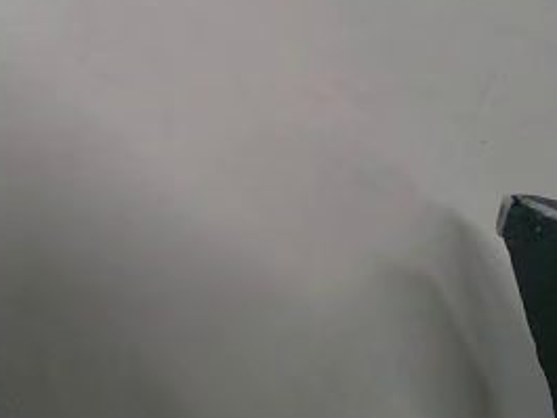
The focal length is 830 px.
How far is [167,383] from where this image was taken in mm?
100

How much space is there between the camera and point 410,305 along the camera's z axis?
0.113 metres

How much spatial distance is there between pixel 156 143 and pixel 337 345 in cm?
3.8

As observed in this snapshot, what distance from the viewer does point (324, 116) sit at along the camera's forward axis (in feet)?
0.419

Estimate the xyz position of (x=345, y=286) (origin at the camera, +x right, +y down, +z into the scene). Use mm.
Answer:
(8, 10, 112)

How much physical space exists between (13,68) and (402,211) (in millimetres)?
60

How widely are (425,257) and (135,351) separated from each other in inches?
1.66

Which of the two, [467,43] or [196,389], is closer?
[196,389]

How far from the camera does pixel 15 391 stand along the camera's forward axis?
0.095 meters

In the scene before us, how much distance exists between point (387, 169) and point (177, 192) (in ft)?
0.103

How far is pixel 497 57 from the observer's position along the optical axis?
0.469ft

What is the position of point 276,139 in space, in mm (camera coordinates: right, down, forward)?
(-1, -10, 123)

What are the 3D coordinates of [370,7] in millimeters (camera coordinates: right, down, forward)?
(15, -34, 144)

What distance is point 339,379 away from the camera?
0.105 metres

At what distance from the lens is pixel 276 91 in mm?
129

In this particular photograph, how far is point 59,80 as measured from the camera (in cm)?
12.0

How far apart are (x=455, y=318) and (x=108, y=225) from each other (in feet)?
0.154

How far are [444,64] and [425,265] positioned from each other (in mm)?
39

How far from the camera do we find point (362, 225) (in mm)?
118
